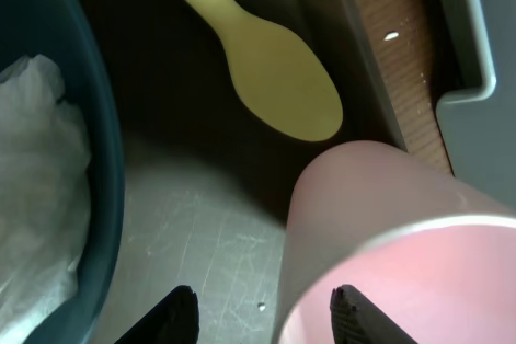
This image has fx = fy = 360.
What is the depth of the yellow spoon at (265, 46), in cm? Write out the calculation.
Physical span: about 2.8 cm
Opposite edges: (230, 70), (290, 30)
Apparent span = sqrt((290 - 230)^2 + (70 - 30)^2) = 72 px
Distance = focal length * physical span / apparent span = 360 * 2.8 / 72 = 14.0 cm
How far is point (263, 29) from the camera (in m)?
0.130
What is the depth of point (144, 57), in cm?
13.0
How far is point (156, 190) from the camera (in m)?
0.142
